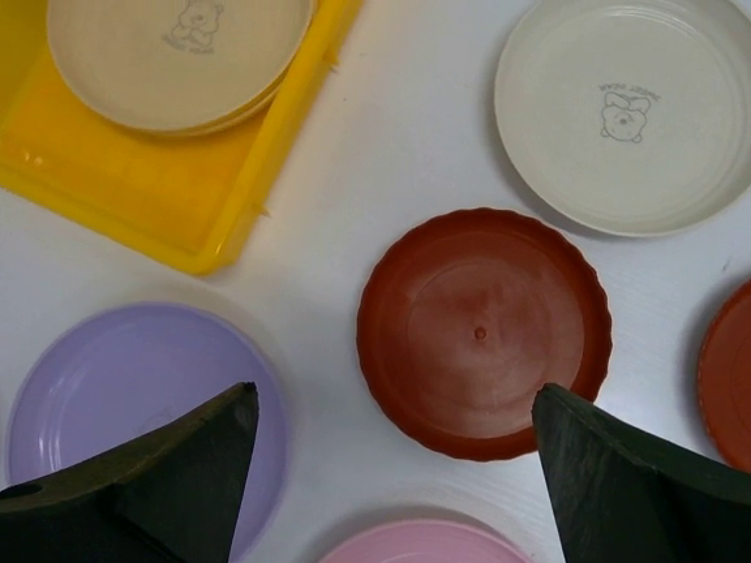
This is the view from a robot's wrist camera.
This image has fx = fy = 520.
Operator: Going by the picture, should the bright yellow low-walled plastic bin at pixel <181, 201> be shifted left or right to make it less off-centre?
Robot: right
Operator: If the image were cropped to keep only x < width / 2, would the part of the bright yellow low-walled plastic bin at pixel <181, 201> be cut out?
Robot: no
